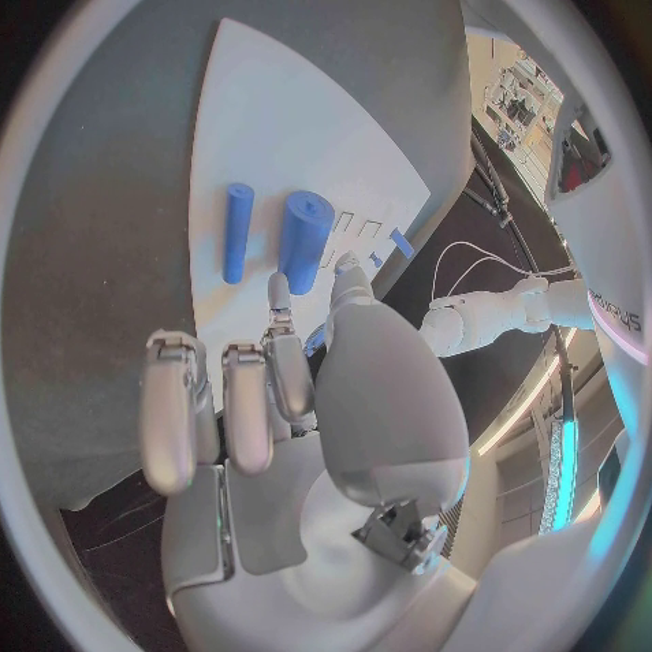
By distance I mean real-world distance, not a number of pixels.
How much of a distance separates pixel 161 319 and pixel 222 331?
0.061m

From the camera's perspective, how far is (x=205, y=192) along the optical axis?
7.1cm

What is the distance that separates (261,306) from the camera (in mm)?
179

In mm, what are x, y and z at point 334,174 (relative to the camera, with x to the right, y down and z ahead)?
(7, -92, 122)

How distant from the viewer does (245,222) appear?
0.278ft

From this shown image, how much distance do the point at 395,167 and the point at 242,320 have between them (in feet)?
0.681

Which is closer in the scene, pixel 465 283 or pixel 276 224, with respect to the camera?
pixel 276 224

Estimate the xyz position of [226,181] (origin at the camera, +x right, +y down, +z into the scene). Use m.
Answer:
(-0.051, -0.060, 0.075)

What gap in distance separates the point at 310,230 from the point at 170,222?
0.080m

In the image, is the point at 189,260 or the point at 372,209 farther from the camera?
the point at 372,209

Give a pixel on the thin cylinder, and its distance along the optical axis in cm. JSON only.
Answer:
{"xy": [237, 230], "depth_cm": 8.5}

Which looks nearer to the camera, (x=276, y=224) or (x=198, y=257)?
(x=198, y=257)

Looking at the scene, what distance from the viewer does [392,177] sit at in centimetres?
17.4

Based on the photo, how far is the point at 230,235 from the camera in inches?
3.41

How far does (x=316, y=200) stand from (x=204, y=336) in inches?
5.13

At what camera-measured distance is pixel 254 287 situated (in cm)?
15.3

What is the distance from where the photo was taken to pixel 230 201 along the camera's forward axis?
0.075 m

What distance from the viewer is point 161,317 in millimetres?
100
